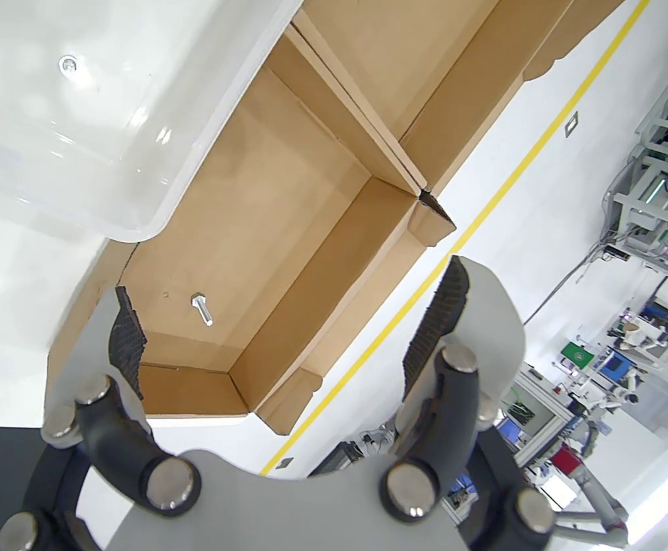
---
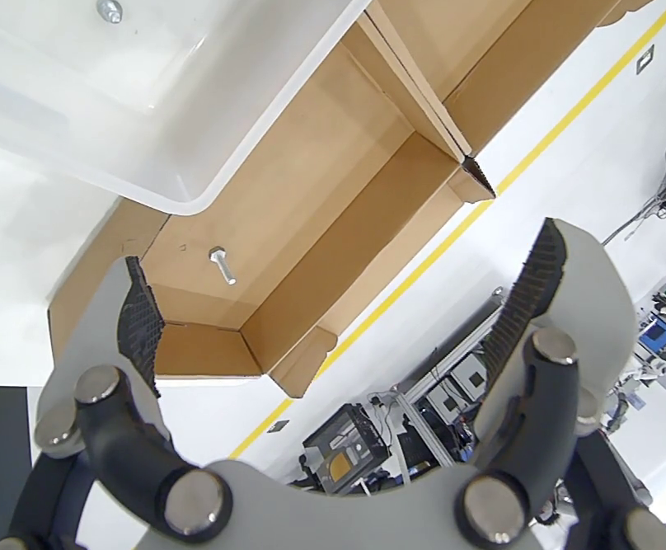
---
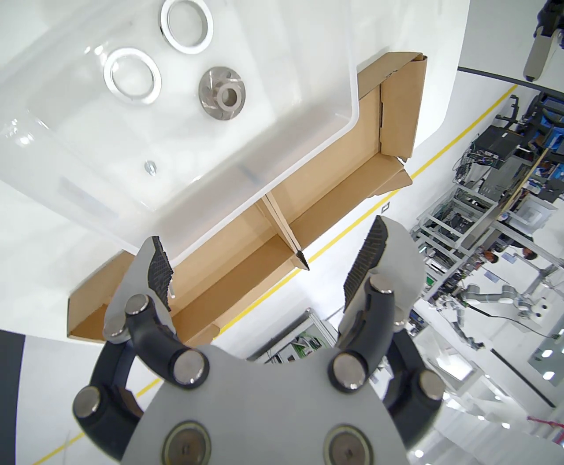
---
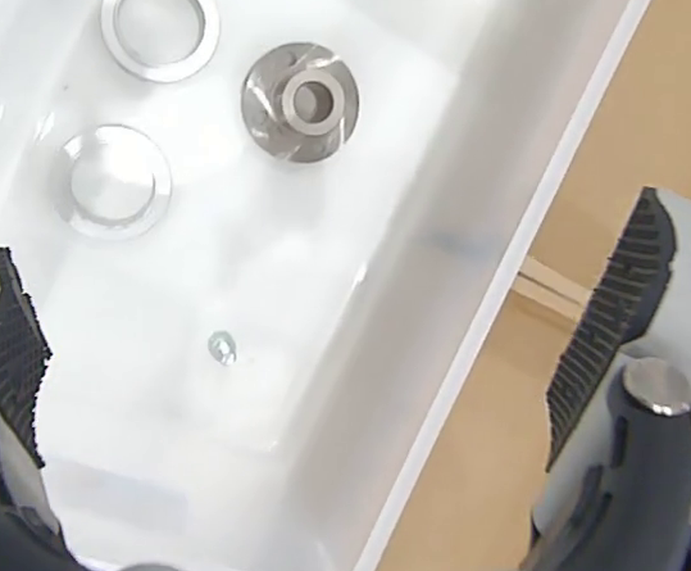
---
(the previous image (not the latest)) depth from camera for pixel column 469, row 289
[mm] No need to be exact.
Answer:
Looks like 2932 mm.
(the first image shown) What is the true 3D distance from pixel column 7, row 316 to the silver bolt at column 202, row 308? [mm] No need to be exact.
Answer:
Roughly 156 mm.
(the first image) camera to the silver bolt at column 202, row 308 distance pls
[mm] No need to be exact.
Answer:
Looks like 313 mm.
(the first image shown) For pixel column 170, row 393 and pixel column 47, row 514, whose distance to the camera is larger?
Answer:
Looks like pixel column 170, row 393.
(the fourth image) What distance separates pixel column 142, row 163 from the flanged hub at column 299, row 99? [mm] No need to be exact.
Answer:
About 75 mm.
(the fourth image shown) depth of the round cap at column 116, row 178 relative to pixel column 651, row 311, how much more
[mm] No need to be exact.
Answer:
About 177 mm further away.
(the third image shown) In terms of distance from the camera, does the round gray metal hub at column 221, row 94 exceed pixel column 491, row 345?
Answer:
no
